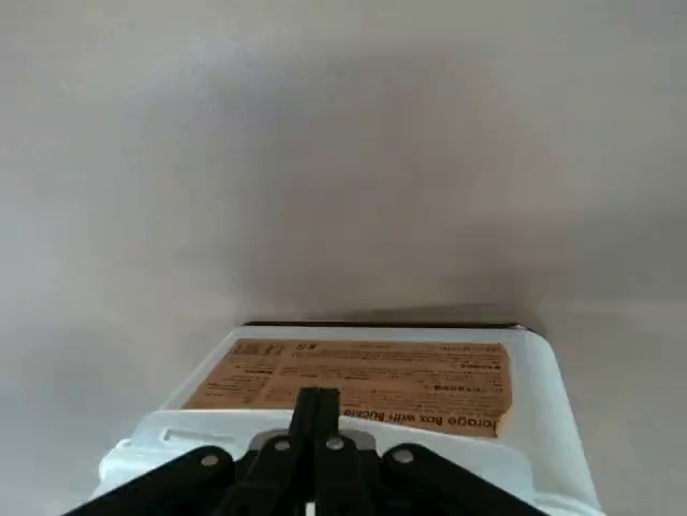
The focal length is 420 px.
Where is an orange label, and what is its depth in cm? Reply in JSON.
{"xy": [449, 387], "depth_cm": 19.1}
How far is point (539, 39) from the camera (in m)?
0.16
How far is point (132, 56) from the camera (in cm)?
21.2
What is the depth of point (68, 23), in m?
0.21
